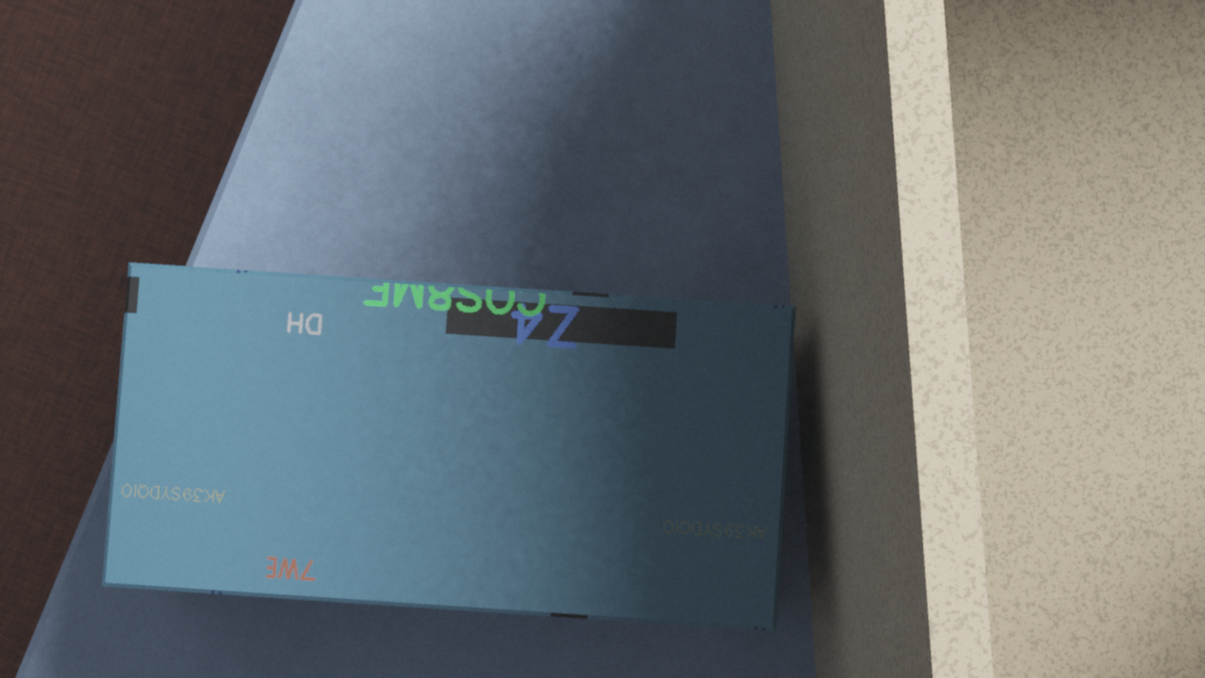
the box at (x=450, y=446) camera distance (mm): 502
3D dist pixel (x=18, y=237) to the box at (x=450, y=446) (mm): 811
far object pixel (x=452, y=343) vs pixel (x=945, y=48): pixel (x=452, y=343)
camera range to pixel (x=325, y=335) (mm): 504
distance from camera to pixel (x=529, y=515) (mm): 501
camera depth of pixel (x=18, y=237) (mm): 1267
